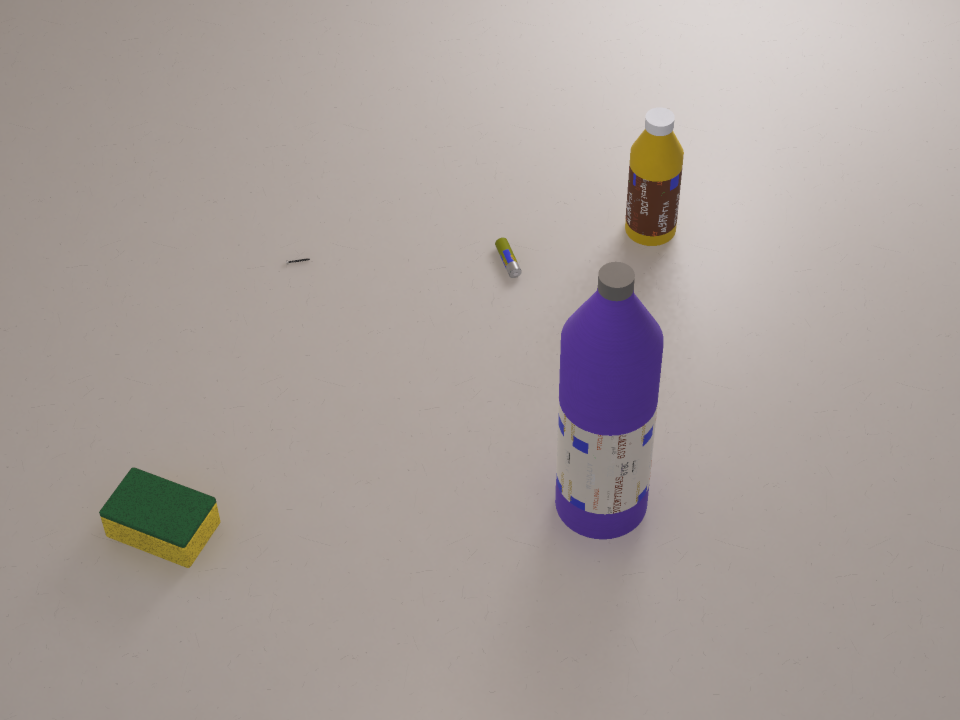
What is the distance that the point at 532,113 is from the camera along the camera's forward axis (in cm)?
202.3

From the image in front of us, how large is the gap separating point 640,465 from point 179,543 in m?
0.426

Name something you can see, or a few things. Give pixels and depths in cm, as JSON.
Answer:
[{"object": "bottle", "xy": [607, 408], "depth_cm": 147.4}]

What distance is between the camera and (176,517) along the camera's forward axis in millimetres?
1592

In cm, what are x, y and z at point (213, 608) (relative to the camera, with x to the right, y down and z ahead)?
(-24.3, 22.7, 157.2)

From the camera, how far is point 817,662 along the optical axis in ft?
5.009

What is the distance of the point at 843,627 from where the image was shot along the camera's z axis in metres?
1.551

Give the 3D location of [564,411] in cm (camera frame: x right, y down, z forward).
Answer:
(7.4, 4.5, 151.6)

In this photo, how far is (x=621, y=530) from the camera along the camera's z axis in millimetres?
1613

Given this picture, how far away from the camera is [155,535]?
1.580 m

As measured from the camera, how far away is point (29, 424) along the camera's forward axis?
171.9 cm

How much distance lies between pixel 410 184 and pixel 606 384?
0.571 m

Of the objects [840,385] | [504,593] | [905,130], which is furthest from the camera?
[905,130]

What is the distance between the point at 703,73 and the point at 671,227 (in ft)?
0.956

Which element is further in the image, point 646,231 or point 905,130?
point 905,130

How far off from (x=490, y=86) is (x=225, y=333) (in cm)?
48.4

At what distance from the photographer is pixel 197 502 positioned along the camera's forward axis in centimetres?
160.4

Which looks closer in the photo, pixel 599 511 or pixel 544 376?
pixel 599 511
